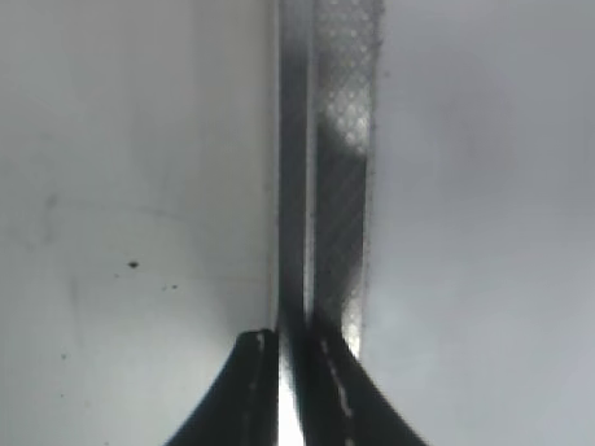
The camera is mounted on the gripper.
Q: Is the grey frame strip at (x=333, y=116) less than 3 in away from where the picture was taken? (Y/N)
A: N.
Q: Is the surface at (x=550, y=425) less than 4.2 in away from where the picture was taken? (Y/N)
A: N.
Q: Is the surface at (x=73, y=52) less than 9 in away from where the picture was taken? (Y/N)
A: Y.
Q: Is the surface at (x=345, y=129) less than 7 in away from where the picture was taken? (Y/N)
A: Y.
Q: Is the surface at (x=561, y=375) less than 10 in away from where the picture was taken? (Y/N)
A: Y.
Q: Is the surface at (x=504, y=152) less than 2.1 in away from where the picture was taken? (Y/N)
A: N.
